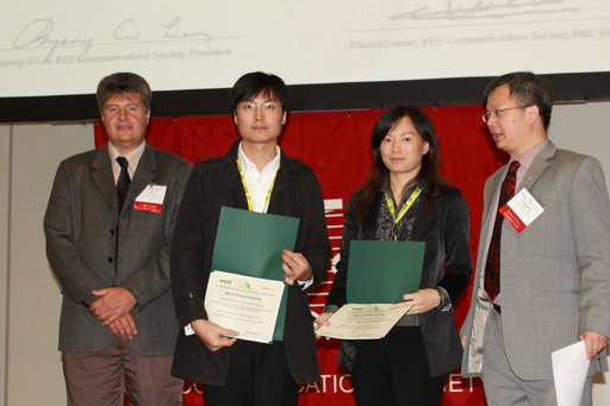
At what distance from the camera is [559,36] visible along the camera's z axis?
123 inches

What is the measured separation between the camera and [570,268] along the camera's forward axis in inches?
77.1

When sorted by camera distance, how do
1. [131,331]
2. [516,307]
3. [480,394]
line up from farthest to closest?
[480,394] → [131,331] → [516,307]

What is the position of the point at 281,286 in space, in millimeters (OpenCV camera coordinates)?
(-78, 283, 2002)

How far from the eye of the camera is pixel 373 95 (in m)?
3.32

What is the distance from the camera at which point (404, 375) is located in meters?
2.04

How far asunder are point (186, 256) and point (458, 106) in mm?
1948

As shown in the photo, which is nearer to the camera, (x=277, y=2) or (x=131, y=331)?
(x=131, y=331)

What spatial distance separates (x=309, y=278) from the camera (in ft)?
6.92

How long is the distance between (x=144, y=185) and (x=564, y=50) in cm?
228

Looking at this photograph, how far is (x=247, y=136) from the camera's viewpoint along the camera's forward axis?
2.23 metres

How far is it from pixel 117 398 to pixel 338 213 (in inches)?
62.1

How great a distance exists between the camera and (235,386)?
201 centimetres

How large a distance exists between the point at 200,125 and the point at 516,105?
206cm

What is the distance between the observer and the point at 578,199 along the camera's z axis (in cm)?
193

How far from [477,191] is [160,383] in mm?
1988

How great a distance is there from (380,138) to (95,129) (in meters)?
2.13

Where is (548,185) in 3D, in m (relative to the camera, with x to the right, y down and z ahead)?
(0.84, -0.06, 2.00)

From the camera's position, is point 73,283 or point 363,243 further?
point 73,283

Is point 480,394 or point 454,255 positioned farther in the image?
point 480,394

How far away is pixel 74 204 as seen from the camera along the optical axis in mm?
2630

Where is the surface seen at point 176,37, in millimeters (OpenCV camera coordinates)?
(-744, -965, 3488)

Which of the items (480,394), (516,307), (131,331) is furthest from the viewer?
(480,394)
